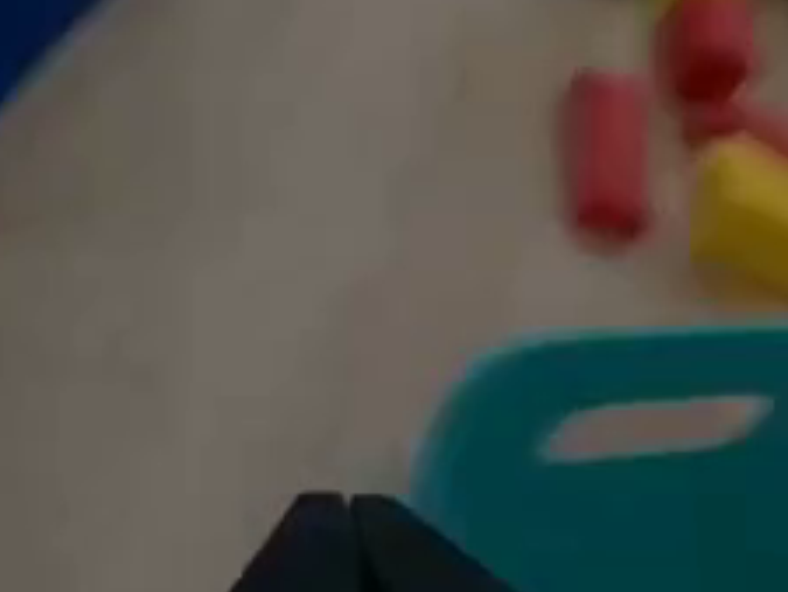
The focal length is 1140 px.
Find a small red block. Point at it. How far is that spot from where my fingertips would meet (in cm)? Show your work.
Where the fingertips would meet: pixel (354, 549), depth ≈ 11.0 cm
Small red block: pixel (705, 36), depth ≈ 51.8 cm
Forward = object depth − fingertip depth = 51.8 − 11.0 = 40.8 cm
Right of the fingertips ≈ 19.9 cm
Down from the fingertips ≈ -16.3 cm
Distance = √(forward² + right² + down²) = √(40.8² + 19.9² + (-16.3)²) = 48.2 cm
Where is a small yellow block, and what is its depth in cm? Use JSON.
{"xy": [782, 229], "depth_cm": 44.3}
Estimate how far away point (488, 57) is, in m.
0.496
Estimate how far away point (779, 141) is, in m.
0.500
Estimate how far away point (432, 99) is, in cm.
46.2
